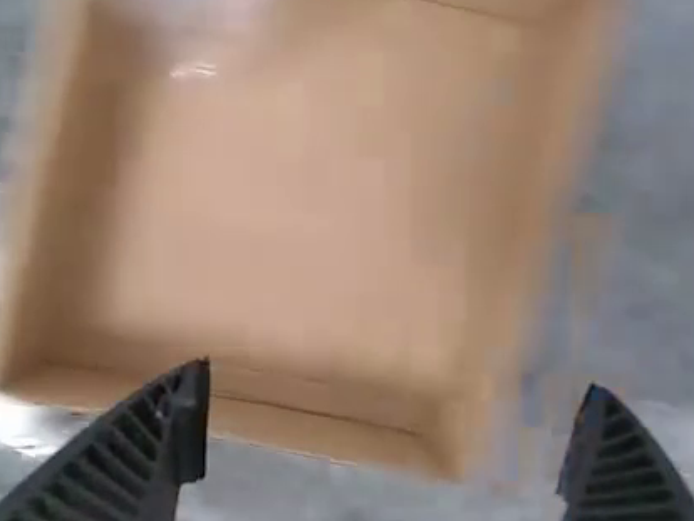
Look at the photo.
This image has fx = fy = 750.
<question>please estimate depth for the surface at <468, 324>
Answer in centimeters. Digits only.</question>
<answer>28.4</answer>
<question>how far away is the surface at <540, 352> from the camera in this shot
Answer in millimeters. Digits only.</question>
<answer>276</answer>
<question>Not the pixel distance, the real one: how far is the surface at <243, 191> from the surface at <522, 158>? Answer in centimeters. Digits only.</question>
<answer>10.2</answer>
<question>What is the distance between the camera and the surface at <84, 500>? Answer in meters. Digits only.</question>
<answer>0.093</answer>
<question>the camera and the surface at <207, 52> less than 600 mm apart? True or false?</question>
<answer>True</answer>
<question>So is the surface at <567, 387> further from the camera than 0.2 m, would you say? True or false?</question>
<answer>True</answer>
